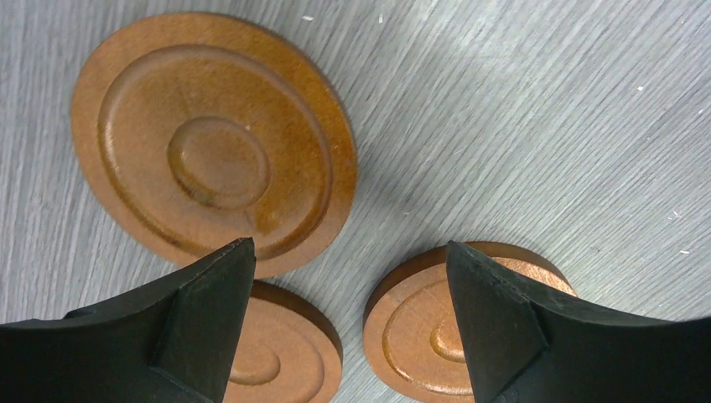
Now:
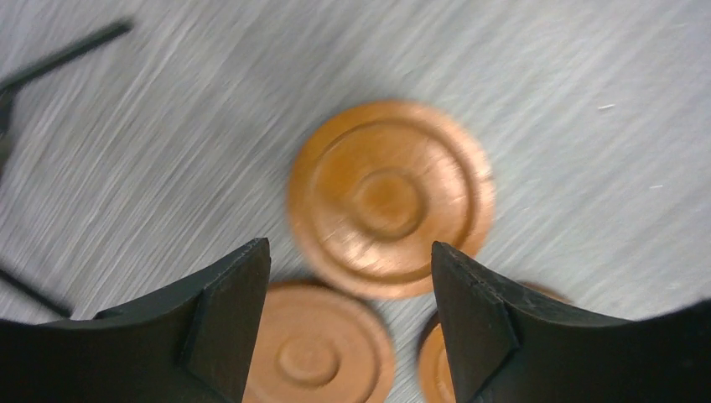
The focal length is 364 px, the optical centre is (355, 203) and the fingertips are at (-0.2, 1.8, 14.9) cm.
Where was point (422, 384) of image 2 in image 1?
[373, 367]
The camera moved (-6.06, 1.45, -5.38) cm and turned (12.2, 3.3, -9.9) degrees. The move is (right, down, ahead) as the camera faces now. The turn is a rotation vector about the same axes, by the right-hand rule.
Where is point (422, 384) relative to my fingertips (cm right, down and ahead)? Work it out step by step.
Same point in image 1: (373, 367)
Lens distortion: small
Corrected for the turn = (373, 367) rotated by (-12.2, -3.3, 9.9) degrees = (313, 471)
Disparity in x = 313 - 422 = -109 px
Pixels from centre = 313 - 355 = -42 px
Depth = (focal length × move right - pixels from centre × move ahead) / disparity = (364 × (-6.06) - (-42) × (-5.38)) / (-109) = (-2205.84 - 225.96) / (-109) = -2431.8 / (-109) = 22.3 cm
Right of the camera = (x - centre x) × depth / focal length = (422 - 355) × 22.3 / 364 = 4.1 cm
Down from the camera = (y - centre y) × depth / focal length = (384 - 203) × 22.3 / 364 = 11.1 cm
Offset = (right, down, depth) - fingertips = (4.1, 11.1, 22.3) - (-0.2, 1.8, 14.9) = (4.3, 9.3, 7.4) cm
Between the fingers? no
